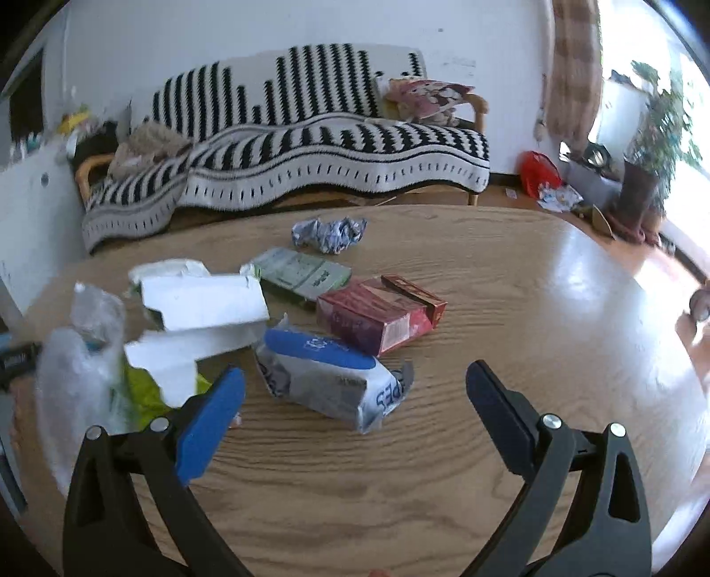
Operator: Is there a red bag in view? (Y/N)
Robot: Y.
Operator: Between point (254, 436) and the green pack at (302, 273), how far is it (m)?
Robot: About 0.156 m.
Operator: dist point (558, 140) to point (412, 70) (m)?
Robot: About 1.522 m.
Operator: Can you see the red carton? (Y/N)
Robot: Y.
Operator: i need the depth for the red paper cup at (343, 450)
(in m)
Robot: Not found.
